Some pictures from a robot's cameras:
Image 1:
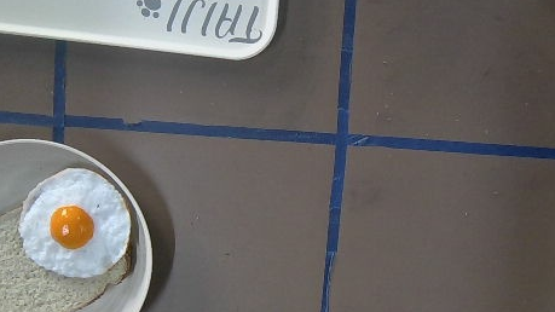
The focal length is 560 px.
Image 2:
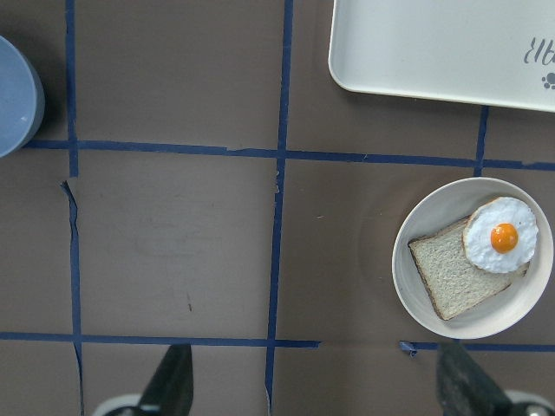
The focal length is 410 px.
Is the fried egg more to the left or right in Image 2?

right

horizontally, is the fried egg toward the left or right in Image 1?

left

